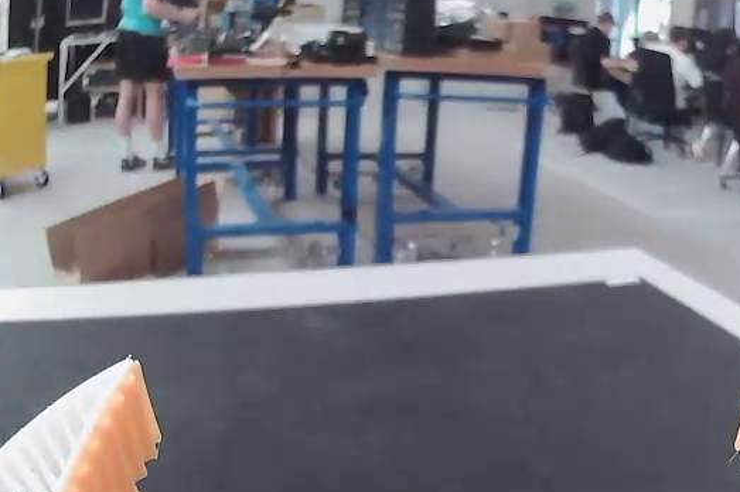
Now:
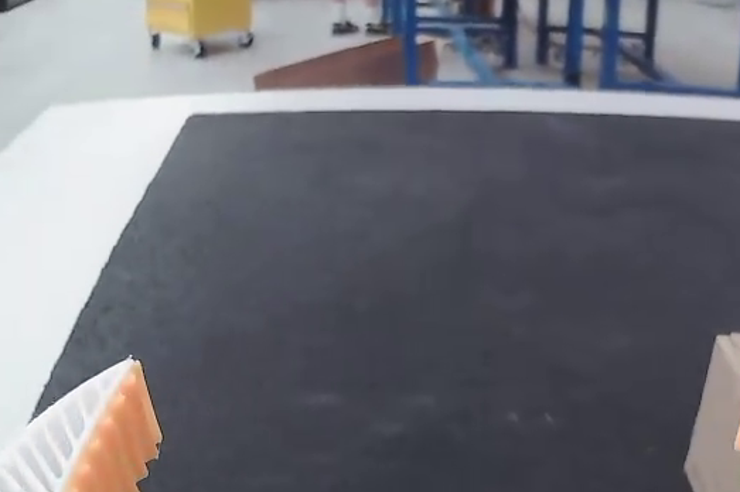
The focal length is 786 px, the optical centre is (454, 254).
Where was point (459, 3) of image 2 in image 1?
[241, 130]
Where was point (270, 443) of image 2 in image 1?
out of view
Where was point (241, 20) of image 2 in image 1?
[37, 159]
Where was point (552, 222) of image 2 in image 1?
[309, 443]
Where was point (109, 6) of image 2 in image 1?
out of view
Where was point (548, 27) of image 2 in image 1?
[326, 155]
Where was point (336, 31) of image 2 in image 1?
[124, 168]
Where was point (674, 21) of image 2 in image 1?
[457, 132]
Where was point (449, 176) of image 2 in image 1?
[214, 394]
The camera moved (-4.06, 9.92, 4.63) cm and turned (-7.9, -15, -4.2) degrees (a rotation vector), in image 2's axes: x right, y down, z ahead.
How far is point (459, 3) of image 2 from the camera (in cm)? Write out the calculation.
Match in image 1: (241, 130)
Lens distortion: too large to triangulate
Estimated depth ≈ 512.2 cm
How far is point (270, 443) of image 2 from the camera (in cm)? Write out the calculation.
Match in image 1: out of view, so can't triangulate
Estimated depth ≈ 40.0 cm
